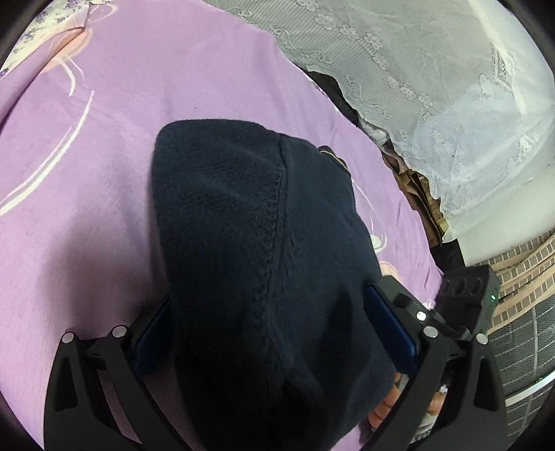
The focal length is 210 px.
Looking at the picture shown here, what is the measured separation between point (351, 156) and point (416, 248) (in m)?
0.295

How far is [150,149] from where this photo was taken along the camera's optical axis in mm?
112

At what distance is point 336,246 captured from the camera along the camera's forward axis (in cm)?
13.0

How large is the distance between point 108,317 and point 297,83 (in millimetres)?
370

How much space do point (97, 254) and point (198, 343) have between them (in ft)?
0.208

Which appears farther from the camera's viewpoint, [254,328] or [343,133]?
[343,133]

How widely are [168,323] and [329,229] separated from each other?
10.6 centimetres

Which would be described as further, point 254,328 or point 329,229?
point 329,229

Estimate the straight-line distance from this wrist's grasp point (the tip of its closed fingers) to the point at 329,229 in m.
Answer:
0.048

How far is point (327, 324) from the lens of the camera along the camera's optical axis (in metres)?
0.103

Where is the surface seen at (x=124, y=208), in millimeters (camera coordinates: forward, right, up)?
(91, -79, 10)

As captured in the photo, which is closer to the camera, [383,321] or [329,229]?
[383,321]

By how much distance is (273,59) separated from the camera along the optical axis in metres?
0.250

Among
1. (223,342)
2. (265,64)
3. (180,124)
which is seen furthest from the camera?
(265,64)

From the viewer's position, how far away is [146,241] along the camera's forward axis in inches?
3.75

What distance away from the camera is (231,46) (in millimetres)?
213

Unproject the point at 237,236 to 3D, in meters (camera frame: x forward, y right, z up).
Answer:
(0.089, -0.016, -0.004)

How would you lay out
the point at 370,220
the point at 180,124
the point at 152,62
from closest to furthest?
the point at 180,124
the point at 152,62
the point at 370,220

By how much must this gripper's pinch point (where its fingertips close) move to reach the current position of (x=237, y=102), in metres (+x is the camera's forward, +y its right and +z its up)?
(0.061, -0.039, 0.164)

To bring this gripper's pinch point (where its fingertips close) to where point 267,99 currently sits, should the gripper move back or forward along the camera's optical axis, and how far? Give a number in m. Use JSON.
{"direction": "forward", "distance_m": 0.091}

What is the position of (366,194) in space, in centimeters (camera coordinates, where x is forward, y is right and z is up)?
(36.0, 16.6, 5.9)

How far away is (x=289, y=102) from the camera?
0.818ft

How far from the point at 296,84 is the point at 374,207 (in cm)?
25.8

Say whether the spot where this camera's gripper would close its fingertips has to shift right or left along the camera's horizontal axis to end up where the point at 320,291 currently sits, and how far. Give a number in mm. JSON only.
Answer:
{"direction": "right", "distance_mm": 25}

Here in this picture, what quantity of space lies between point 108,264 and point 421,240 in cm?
63.1

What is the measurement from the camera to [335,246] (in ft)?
0.422

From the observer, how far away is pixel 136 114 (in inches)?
4.30
